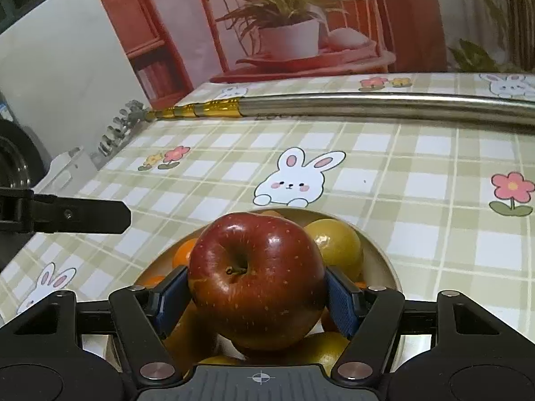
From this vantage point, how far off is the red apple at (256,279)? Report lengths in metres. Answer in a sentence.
In this image, the depth of the red apple at (256,279) is roughly 0.12 m.
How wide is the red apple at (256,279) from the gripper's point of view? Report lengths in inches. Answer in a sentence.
The red apple at (256,279) has a width of 2 in.
